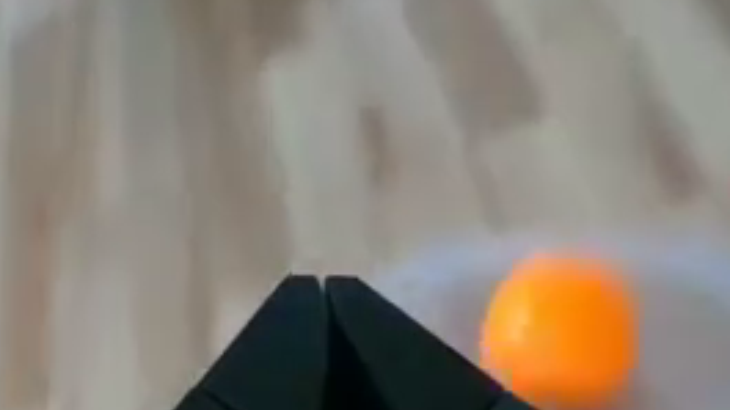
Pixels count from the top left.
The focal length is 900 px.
Hey, how wide's the orange ball?
A. 0.052m
B. 0.032m
C. 0.084m
A
So how far away from us is the orange ball in this picture?
A. 0.210m
B. 0.141m
C. 0.312m
D. 0.464m
C
